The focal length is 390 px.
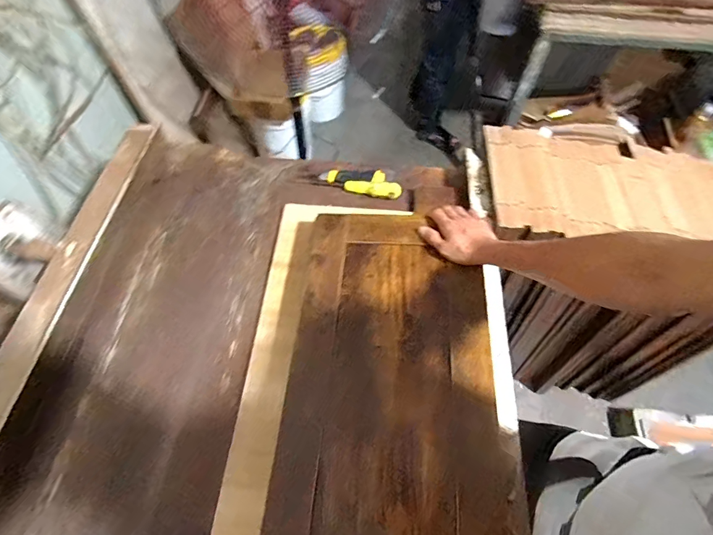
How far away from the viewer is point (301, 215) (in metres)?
0.803

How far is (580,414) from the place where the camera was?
54.15 inches

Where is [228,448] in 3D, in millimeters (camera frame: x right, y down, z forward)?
(-196, 276, 591)

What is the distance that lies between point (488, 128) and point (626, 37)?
829 mm

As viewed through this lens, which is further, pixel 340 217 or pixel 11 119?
pixel 11 119

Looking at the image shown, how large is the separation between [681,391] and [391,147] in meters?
1.870

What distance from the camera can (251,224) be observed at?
0.809 metres

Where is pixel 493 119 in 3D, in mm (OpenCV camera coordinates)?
(778, -837, 2188)

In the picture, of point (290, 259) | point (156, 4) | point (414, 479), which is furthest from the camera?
point (156, 4)

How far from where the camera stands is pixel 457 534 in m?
0.471

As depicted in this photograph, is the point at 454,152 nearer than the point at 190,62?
No

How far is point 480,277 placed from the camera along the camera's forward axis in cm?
64.7

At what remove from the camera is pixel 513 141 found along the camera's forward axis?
89.3cm

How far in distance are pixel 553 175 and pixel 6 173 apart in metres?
1.321

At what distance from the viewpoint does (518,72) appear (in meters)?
2.473

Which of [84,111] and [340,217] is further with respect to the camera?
[84,111]

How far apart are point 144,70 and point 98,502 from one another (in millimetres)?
1271

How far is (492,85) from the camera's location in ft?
7.868

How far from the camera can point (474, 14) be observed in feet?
6.366

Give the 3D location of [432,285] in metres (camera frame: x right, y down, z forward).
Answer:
(0.127, 0.030, 0.646)

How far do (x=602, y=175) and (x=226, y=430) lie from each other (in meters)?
0.901

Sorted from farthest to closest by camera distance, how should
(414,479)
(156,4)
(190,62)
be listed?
(190,62), (156,4), (414,479)

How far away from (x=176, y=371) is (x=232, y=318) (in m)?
0.125
